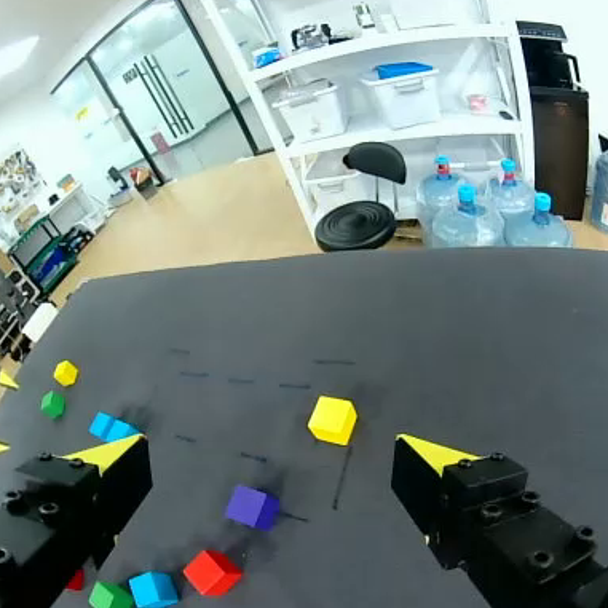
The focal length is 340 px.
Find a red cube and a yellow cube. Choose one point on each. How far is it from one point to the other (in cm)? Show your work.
Red cube: pixel (211, 572), depth ≈ 21.0 cm
Yellow cube: pixel (334, 414), depth ≈ 27.6 cm
Difference across the image ≈ 15.7 cm
Depth difference = 27.6 - 21.0 = 6.6 cm
Total distance = √(difference across the image² + depth difference²) = √(15.7² + 6.6²) = 17.0 cm
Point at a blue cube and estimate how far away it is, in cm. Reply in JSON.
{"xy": [153, 589], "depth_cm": 20.7}
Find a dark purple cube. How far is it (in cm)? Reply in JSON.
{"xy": [252, 508], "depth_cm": 24.0}
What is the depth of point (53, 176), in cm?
358.4
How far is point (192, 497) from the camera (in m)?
0.298
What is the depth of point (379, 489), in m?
0.241
